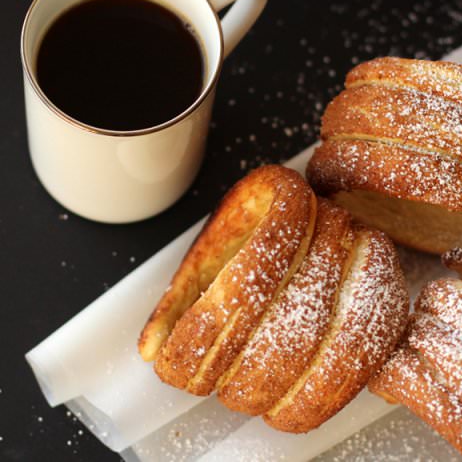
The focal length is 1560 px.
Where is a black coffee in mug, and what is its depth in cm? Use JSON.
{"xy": [120, 63], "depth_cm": 65.4}
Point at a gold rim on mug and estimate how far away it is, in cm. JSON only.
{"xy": [104, 130], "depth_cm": 62.0}
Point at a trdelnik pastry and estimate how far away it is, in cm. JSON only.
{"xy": [279, 304], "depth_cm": 63.6}
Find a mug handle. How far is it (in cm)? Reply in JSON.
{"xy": [243, 0], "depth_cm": 67.1}
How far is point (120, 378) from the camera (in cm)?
69.2
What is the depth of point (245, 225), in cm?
65.4
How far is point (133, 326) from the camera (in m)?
0.69
